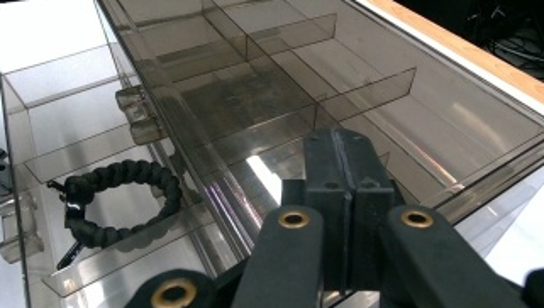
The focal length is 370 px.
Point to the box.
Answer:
(326,75)

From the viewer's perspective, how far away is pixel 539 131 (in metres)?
0.138

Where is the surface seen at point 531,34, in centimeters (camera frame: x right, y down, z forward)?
(135.1, -62.1, 177.1)

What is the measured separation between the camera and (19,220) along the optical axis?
0.164 m

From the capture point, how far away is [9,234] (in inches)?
6.60

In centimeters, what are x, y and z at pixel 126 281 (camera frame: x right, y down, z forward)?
(-7.6, 6.7, 20.3)

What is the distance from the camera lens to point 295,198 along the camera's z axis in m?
0.087

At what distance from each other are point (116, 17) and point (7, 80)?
0.090 metres

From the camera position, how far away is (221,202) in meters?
0.096

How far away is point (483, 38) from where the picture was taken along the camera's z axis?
5.602 feet

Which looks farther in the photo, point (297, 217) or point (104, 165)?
point (104, 165)

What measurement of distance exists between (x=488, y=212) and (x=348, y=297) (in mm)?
72

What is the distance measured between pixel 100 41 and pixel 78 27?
0.041 metres

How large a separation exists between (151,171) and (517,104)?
17.6 centimetres

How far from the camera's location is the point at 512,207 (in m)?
0.142

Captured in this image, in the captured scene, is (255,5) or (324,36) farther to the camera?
(255,5)

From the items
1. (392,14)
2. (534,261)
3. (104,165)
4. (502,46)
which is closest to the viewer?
(534,261)

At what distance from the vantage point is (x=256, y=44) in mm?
207
